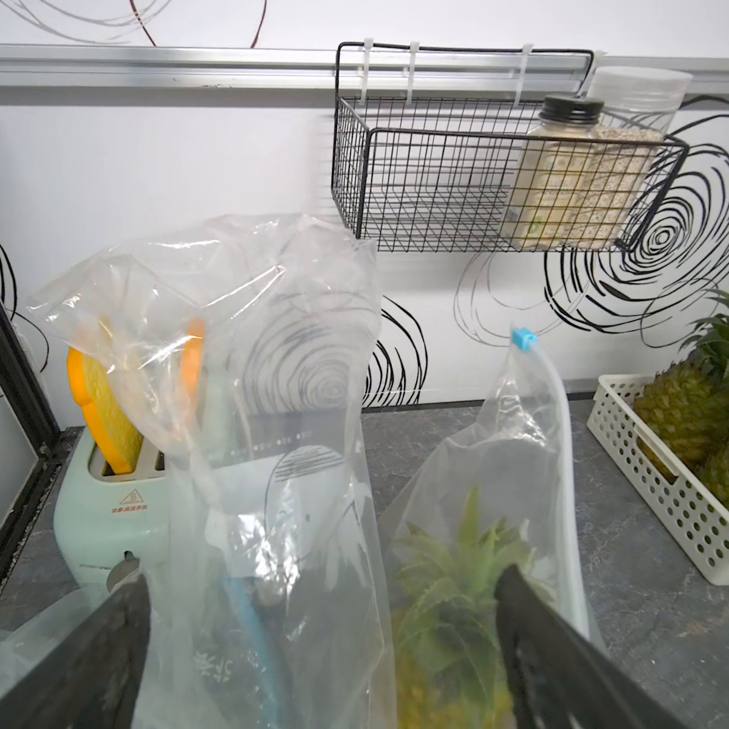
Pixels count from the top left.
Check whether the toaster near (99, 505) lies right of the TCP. no
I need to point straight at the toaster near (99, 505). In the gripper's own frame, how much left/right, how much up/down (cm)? 16.1 to the left; 13.2 down
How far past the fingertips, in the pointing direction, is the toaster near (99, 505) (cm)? 16.3
